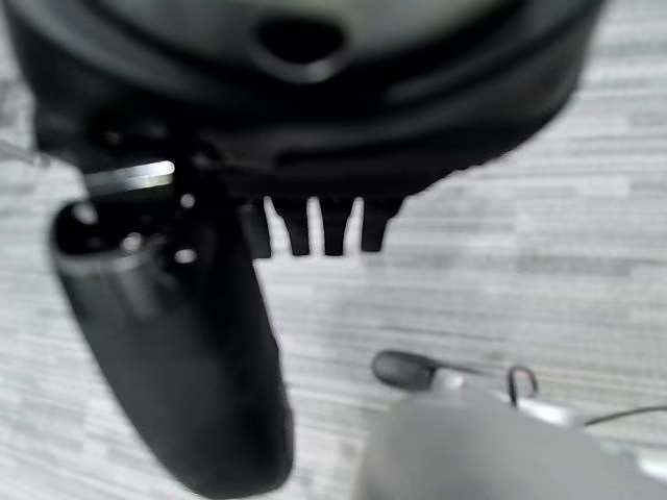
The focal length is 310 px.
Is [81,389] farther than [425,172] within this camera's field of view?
Yes

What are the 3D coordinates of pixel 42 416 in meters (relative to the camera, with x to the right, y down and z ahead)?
(-0.776, 0.416, 0.837)

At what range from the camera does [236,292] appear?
0.189ft

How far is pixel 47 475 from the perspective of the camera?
0.819 metres

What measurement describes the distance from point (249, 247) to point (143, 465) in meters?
0.854

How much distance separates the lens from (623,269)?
0.523m

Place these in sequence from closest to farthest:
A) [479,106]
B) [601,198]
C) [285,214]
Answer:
[479,106] → [285,214] → [601,198]

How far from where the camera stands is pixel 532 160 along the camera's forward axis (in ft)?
1.904

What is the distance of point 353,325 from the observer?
24.57 inches

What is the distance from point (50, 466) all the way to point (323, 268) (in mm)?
905

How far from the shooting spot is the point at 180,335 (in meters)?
0.052

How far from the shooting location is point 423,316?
1.957 ft

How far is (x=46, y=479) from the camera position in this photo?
82.0 centimetres

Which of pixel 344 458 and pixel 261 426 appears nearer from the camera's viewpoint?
pixel 261 426

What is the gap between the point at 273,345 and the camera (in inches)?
2.68

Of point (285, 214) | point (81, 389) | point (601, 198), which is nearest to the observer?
point (285, 214)

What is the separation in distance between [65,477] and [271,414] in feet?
3.625

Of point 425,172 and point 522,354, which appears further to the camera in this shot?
point 522,354

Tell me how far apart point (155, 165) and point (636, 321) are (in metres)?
0.703

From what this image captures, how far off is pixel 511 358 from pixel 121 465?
85.0cm

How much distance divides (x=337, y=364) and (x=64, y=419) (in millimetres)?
737

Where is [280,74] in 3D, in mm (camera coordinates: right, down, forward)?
(-8, -28, 47)

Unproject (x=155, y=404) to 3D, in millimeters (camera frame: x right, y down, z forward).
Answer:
(-32, 26, 57)
